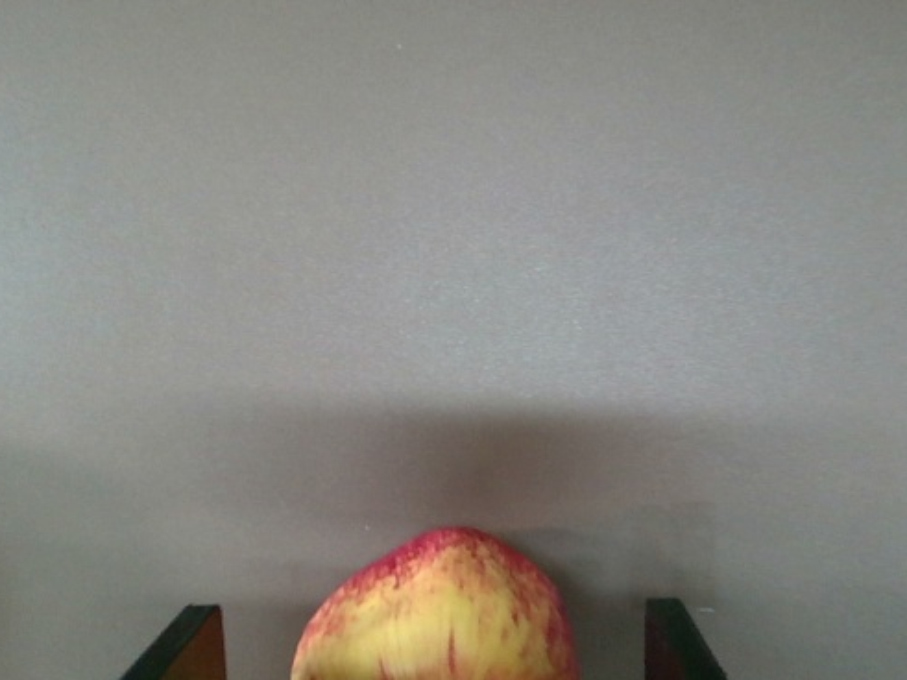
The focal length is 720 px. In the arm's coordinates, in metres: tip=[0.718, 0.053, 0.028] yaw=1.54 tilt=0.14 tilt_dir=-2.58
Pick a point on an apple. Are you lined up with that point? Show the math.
Apple: at (435, 671)
Where the gripper would land: (439, 618)
Offset right in the picture ≈ 0.001 m
Offset up in the picture ≈ -0.004 m
Picture right, in the arm's axes = (cos(yaw), sin(yaw)) = (cos(1.54), sin(1.54)) = (0.031, 1.000)
Picture up, in the arm's axes = (-sin(yaw), cos(yaw)) = (-1.000, 0.031)
Move = offset right × picture right + offset up × picture up = 0.001 × (0.031, 1.000) + (-0.004) × (-1.000, 0.031) = (0.004, 0.001) m
Target = tip + move = (0.718, 0.053) + (0.004, 0.001) = (0.722, 0.054) m
Distance to move = √(0.004² + 0.001²) = 0.004 m
Lined up (within 0.02 m)? 0.004 < 0.02, so yes
